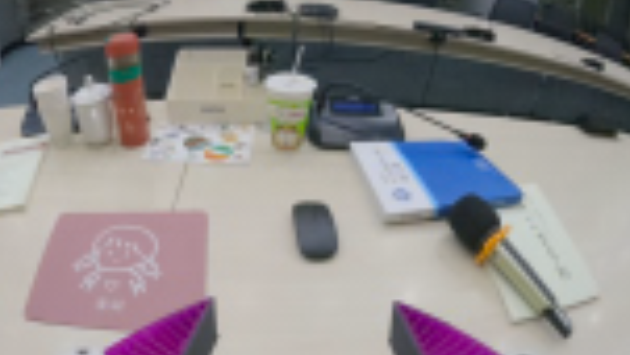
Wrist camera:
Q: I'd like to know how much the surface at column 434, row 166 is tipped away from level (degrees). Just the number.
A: 2
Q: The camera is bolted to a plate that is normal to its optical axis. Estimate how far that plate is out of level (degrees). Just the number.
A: 53
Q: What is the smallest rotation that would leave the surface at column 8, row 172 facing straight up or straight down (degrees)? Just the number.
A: 0
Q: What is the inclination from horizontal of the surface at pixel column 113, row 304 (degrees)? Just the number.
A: 0
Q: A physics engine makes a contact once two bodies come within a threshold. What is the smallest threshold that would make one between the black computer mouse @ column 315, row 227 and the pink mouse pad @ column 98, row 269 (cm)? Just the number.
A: 13
